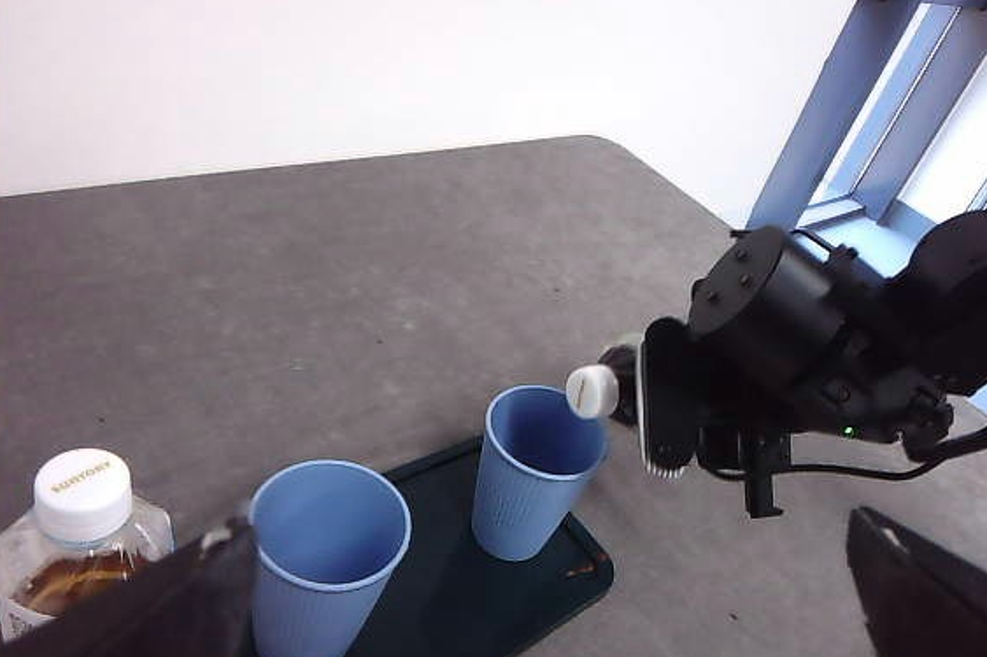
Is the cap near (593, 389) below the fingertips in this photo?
no
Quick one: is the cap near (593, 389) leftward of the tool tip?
no
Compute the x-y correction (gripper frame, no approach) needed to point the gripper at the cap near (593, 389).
0.020 meters right and 0.107 meters down
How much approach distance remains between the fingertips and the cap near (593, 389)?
around 0.300 meters
